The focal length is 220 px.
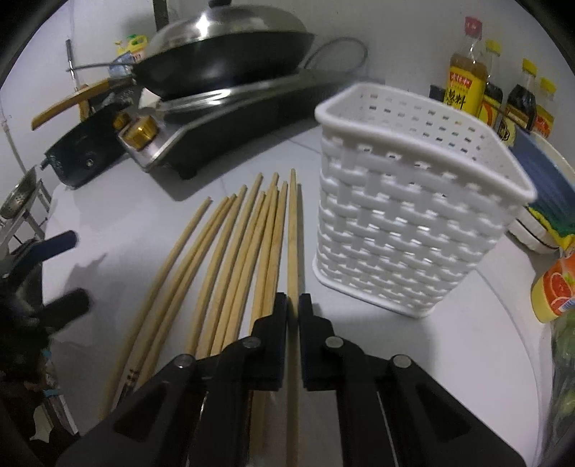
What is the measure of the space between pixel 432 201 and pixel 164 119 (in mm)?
302

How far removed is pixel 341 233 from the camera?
0.358ft

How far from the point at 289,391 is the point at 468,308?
0.15 meters

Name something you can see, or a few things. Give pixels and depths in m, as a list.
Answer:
- white woven basket [413,230]: 0.084 m

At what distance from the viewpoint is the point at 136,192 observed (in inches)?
10.04

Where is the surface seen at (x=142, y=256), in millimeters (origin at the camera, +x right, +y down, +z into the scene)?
(-145, 15, 181)

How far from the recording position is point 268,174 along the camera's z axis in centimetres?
24.7

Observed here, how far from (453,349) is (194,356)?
18.3cm

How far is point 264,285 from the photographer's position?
0.511 feet

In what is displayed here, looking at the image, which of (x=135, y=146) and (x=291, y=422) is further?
(x=135, y=146)

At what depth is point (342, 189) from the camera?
0.290ft

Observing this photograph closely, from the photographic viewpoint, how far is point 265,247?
0.573ft

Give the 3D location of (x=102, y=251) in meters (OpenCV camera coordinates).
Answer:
(-0.221, 0.012, 0.188)

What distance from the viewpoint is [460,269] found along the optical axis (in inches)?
3.30

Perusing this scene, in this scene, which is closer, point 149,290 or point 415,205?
point 415,205

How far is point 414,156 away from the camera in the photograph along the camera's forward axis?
0.06 metres

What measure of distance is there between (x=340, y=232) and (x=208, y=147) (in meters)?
0.21

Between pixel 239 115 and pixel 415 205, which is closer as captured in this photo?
pixel 415 205
